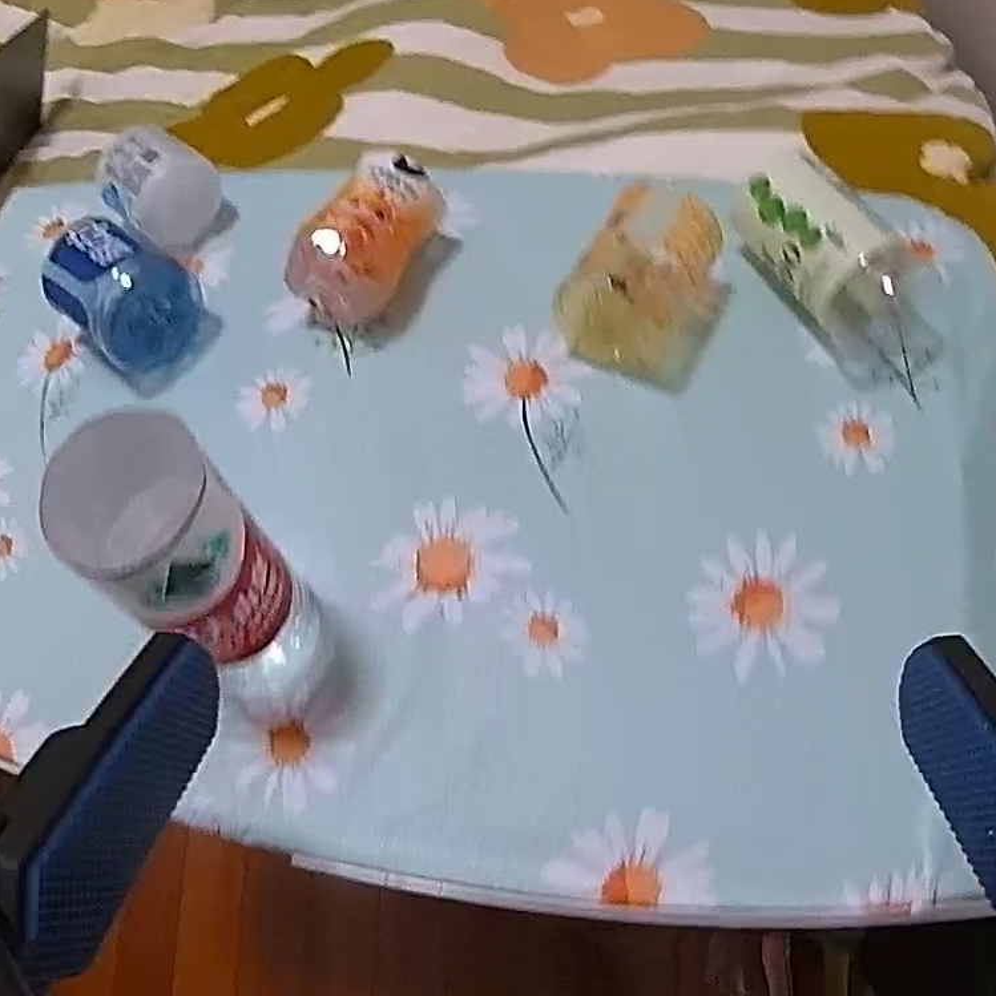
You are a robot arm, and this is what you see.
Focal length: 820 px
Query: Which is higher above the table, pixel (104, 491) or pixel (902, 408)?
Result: pixel (104, 491)
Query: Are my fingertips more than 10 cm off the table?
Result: Yes.
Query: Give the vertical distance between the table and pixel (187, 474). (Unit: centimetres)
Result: 12.2
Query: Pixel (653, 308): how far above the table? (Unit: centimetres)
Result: 4.8
